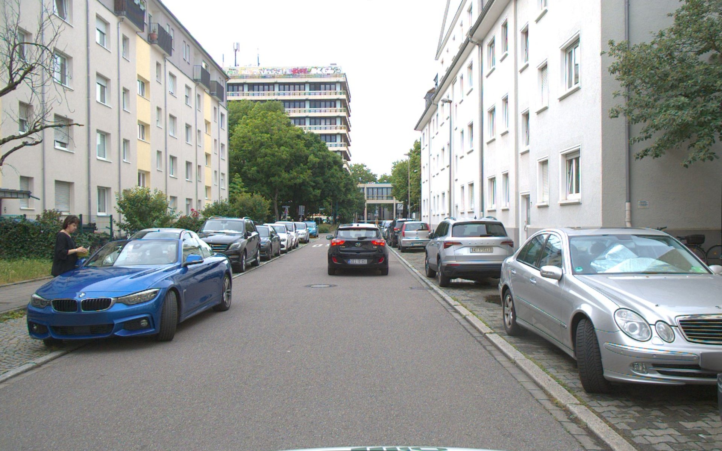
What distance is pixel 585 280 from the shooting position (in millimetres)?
6044

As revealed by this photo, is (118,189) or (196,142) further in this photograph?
(196,142)

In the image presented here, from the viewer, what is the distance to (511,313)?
8482 mm

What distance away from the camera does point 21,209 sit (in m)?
23.5

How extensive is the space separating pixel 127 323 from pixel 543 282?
16.8 feet

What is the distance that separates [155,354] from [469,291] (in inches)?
299

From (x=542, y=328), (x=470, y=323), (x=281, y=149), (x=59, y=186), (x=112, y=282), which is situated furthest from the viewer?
(x=281, y=149)

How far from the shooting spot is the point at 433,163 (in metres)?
51.3

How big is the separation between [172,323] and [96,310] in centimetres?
98

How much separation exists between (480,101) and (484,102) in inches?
29.2

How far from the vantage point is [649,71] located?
15391mm

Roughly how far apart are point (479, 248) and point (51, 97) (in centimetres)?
2075

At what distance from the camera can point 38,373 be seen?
6702mm

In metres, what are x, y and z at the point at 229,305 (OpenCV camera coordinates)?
(-2.49, 1.44, 10.95)

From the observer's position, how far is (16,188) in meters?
23.1

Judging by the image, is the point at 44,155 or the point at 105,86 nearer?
the point at 44,155

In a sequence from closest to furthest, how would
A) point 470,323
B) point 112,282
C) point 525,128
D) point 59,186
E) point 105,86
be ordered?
point 112,282 < point 470,323 < point 525,128 < point 59,186 < point 105,86

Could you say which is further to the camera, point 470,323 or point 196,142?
point 196,142

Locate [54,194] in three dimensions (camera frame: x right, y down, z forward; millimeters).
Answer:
(-13399, -1103, 26027)

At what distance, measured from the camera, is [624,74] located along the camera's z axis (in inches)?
530

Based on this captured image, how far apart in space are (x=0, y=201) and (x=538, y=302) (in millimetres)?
21669

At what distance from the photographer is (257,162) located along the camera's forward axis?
73.1 m

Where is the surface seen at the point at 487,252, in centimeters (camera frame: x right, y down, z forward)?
(276, 67, 1385)
